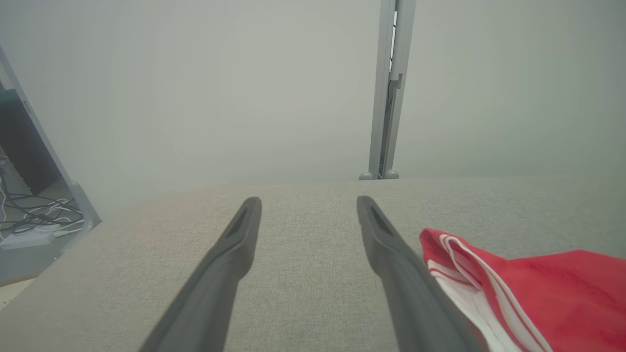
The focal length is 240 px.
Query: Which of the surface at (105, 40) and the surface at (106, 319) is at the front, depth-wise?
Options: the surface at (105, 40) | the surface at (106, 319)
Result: the surface at (106, 319)
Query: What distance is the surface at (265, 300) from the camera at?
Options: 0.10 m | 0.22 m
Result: 0.22 m
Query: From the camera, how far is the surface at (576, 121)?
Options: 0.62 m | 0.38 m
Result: 0.62 m
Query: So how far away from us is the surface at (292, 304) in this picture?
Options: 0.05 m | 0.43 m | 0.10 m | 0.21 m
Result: 0.21 m
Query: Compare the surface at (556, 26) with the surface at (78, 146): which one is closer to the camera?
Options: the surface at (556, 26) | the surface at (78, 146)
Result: the surface at (556, 26)
